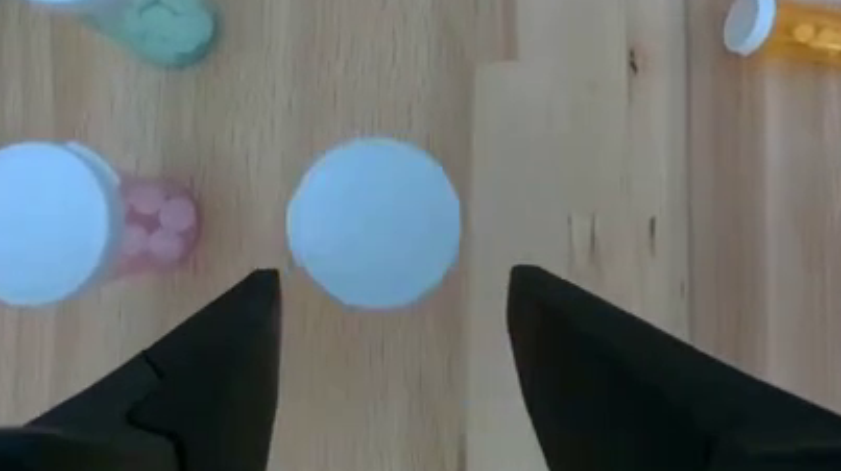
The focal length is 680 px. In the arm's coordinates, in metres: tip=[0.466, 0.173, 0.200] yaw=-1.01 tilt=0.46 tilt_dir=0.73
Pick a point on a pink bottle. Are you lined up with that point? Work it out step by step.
Pink bottle: at (376, 224)
Going straight down, the gripper lands at: (394, 299)
Error right in the image: about -0.002 m
Error up in the image: about 0.012 m
Image right, in the arm's axes = (cos(yaw), sin(yaw)) = (cos(-1.01), sin(-1.01)) = (0.532, -0.847)
Image up, in the arm's axes = (-sin(yaw), cos(yaw)) = (0.847, 0.532)
Move = error right * image right + error up * image up = -0.002 * (0.532, -0.847) + 0.012 * (0.847, 0.532) = (0.009, 0.008) m
Goal = tip + move = (0.466, 0.173) + (0.009, 0.008) = (0.475, 0.181) m
Distance to move = sqrt(0.009^2 + 0.008^2) = 0.012 m
Lined up (within 0.02 m)? 0.012 < 0.02, so yes
